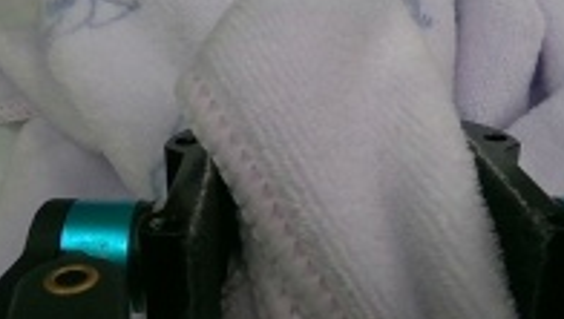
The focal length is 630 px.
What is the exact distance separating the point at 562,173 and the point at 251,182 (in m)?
0.078

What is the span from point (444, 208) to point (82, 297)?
4.8 centimetres

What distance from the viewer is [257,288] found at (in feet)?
0.291

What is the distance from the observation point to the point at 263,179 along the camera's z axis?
85 millimetres

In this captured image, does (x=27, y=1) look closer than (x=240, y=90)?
No

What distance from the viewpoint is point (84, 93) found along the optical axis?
0.452 feet

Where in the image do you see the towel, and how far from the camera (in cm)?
(352, 162), 8.7 cm

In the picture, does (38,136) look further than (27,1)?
No

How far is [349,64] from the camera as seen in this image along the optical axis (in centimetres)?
9.1

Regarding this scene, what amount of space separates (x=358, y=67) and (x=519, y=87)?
0.068 meters

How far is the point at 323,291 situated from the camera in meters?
0.083

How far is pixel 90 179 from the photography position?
0.545ft

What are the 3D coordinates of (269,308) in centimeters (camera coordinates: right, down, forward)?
(-0.2, 2.1, 8.6)

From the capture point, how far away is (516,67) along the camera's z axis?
0.141m

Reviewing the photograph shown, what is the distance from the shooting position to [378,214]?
86mm

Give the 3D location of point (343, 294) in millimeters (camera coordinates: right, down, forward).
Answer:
(8, 18, 82)

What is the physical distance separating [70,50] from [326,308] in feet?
0.307

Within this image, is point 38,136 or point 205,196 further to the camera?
point 38,136
